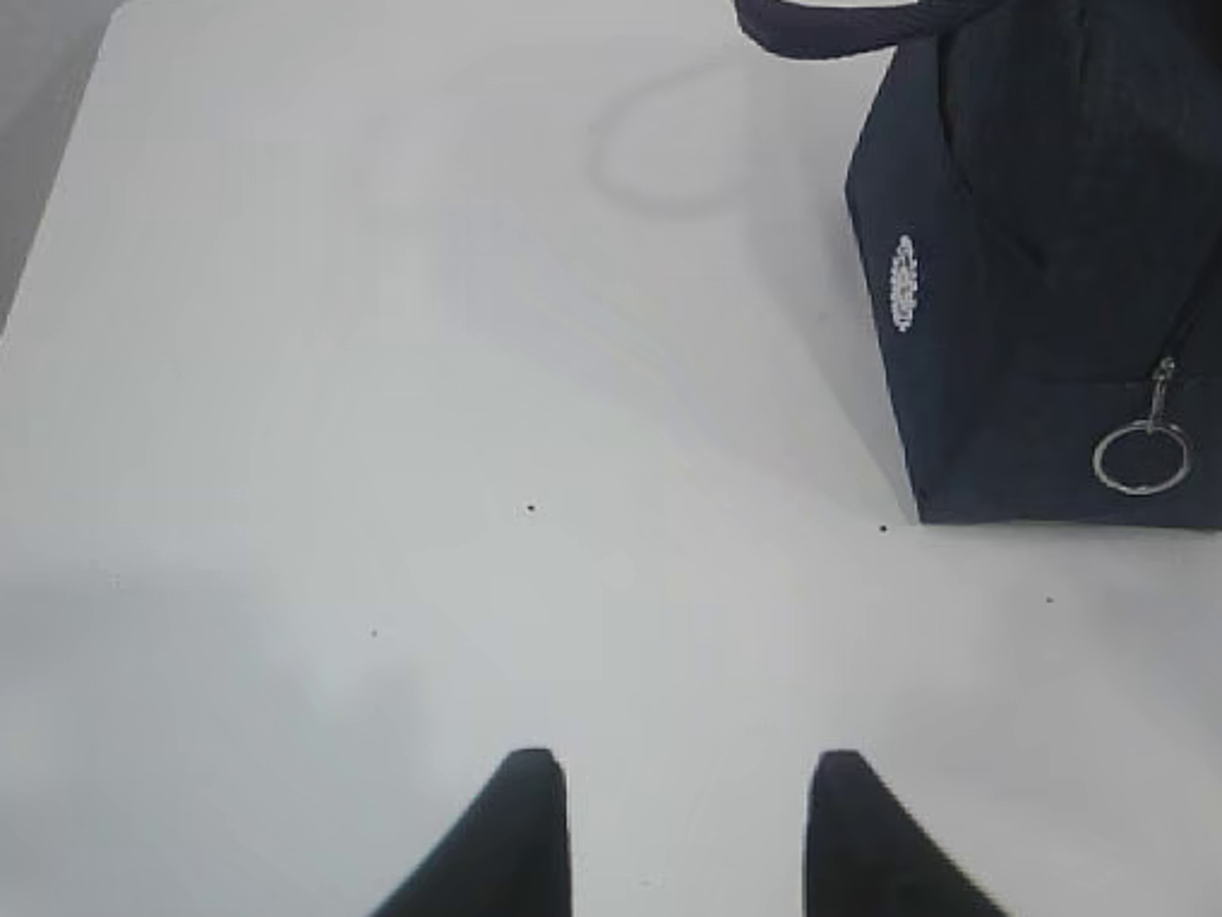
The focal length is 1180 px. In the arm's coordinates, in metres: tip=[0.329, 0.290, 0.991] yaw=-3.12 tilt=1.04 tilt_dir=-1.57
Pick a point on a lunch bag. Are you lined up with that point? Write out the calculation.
Lunch bag: at (1098, 255)
Spot straight below the gripper: below the picture
Offset right in the picture ≈ 0.125 m
Offset up in the picture ≈ 0.224 m
Picture right, in the arm's axes = (cos(yaw), sin(yaw)) = (cos(-3.12), sin(-3.12)) = (-1.000, -0.022)
Picture up, in the arm's axes = (-sin(yaw), cos(yaw)) = (0.022, -1.000)
Move = offset right × picture right + offset up × picture up = 0.125 × (-1.000, -0.022) + 0.224 × (0.022, -1.000) = (-0.120, -0.227) m
New position = tip + move = (0.329, 0.290) + (-0.120, -0.227) = (0.209, 0.063) m
Length of the move = √((-0.120)² + (-0.227)²) = 0.257 m
Lined up (within 0.02 m)? 0.257 ≥ 0.02, so no
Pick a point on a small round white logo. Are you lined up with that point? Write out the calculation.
Small round white logo: at (906, 282)
Spot straight below the gripper: below the picture
Offset right in the picture ≈ 0.094 m
Offset up in the picture ≈ 0.300 m
Picture right, in the arm's axes = (cos(yaw), sin(yaw)) = (cos(-3.12), sin(-3.12)) = (-1.000, -0.022)
Picture up, in the arm's axes = (-sin(yaw), cos(yaw)) = (0.022, -1.000)
Move = offset right × picture right + offset up × picture up = 0.094 × (-1.000, -0.022) + 0.300 × (0.022, -1.000) = (-0.087, -0.302) m
New position = tip + move = (0.329, 0.290) + (-0.087, -0.302) = (0.242, -0.012) m
Length of the move = √((-0.087)² + (-0.302)²) = 0.314 m
Lined up (within 0.02 m)? 0.314 ≥ 0.02, so no
